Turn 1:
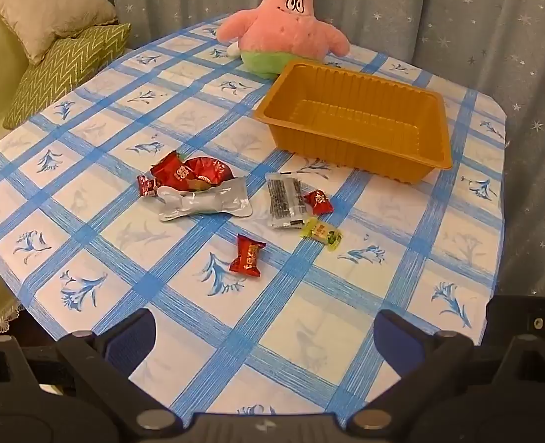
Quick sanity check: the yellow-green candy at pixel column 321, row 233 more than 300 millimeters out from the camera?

Yes

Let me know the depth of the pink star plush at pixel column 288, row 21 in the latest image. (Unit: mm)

About 591 millimeters

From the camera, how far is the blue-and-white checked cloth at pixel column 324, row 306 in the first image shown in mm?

About 380 millimeters

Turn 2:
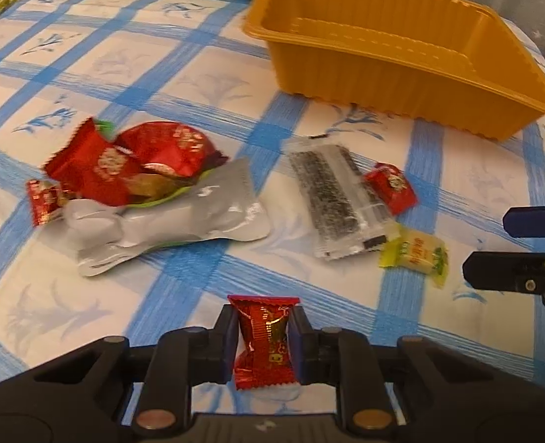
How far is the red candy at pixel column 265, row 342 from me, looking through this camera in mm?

About 145 millimeters

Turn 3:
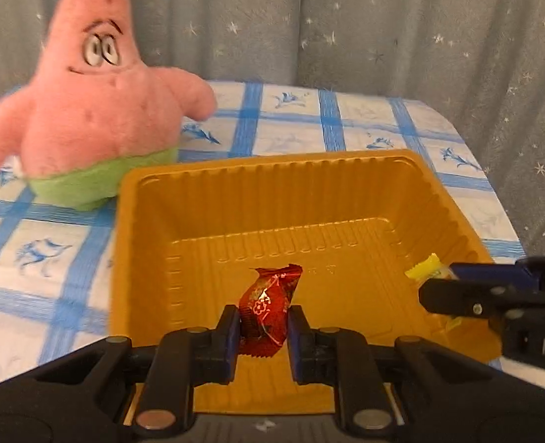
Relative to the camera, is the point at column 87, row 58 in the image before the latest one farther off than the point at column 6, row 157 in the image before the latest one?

Yes

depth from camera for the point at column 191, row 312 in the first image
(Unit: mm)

About 366 millimeters

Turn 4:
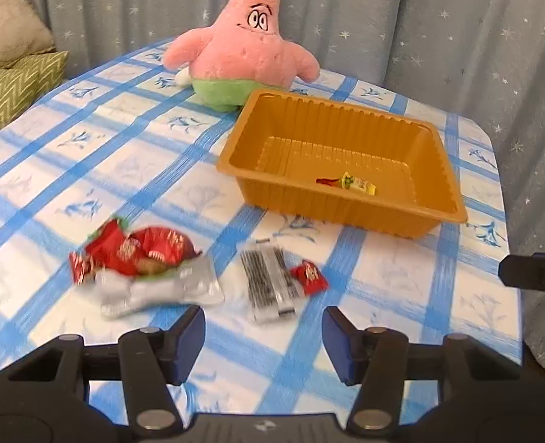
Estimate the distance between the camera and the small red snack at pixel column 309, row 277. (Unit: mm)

About 350 millimeters

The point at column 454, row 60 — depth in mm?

About 708 millimeters

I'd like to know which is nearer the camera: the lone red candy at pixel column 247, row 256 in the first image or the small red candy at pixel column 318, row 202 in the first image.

The lone red candy

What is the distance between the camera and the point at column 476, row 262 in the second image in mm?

About 162 millimeters

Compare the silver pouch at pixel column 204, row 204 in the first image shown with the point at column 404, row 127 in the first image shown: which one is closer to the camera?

The silver pouch at pixel column 204, row 204 in the first image shown

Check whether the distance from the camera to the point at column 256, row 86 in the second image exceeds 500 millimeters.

No

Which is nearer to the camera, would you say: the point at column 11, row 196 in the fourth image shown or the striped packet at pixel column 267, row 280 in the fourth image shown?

The striped packet at pixel column 267, row 280 in the fourth image shown

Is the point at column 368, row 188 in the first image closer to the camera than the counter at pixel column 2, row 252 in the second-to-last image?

No

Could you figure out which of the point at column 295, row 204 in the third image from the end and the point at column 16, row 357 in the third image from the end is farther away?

The point at column 295, row 204 in the third image from the end

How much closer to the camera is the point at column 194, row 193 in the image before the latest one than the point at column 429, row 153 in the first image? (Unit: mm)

205 millimeters

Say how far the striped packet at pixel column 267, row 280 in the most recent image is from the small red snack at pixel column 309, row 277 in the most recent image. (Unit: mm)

About 42 millimeters

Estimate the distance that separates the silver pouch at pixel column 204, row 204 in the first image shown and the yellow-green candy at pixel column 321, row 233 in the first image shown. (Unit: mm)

About 144 millimeters

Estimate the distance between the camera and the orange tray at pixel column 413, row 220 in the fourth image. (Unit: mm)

About 387 millimeters

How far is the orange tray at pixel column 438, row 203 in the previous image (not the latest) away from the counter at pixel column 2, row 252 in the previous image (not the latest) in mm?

About 416 millimeters

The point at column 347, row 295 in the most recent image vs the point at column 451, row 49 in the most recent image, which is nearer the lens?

The point at column 347, row 295 in the most recent image

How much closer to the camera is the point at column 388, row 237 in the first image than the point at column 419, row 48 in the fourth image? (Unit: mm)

292 millimeters

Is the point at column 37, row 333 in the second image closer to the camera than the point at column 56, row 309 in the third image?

Yes

